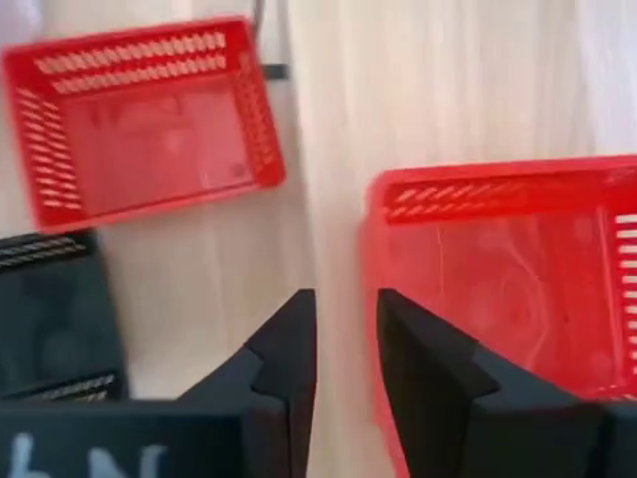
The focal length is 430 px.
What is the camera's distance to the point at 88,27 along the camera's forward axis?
0.300 meters

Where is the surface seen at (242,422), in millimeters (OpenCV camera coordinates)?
(-7, 16, 37)

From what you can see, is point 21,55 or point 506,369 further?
point 21,55

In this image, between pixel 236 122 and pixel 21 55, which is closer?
pixel 21 55

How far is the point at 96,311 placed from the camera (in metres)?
0.292

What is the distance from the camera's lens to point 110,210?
0.298m

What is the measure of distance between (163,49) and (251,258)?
15.5cm

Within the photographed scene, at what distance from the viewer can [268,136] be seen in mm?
279

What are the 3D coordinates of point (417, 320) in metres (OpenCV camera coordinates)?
(0.019, 0.016, 0.084)

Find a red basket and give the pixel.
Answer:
(538,292)

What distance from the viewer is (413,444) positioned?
0.270 ft

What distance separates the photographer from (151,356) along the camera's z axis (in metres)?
0.300

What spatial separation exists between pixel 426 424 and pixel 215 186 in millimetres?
267

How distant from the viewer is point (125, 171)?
30.2 cm

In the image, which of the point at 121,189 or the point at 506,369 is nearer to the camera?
the point at 506,369

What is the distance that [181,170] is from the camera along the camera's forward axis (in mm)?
311

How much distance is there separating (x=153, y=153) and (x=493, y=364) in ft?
0.960

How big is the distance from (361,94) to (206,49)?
0.135 meters
